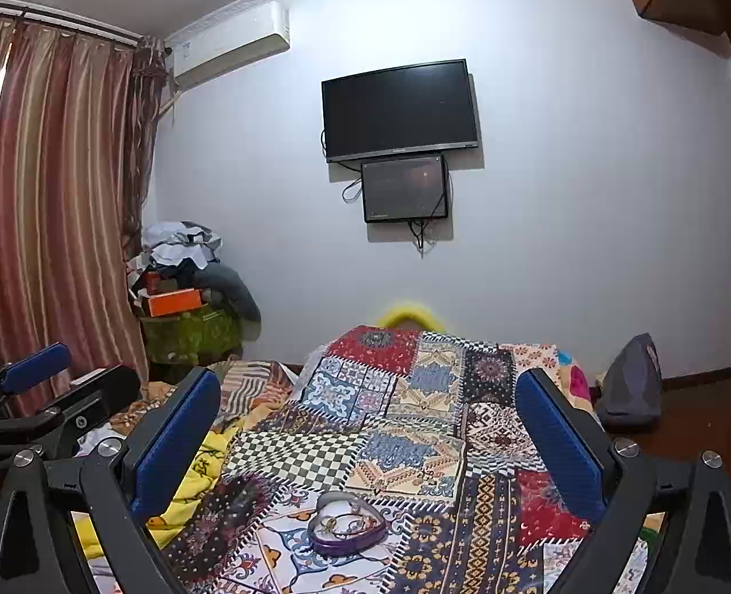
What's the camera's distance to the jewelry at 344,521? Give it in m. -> 0.408 m.
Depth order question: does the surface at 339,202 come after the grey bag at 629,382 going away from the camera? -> Yep.
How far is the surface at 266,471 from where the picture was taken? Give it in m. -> 0.521 m.
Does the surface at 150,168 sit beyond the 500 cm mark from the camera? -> Nope.
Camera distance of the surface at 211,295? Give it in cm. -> 178.5 cm.
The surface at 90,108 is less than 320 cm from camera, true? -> Yep.
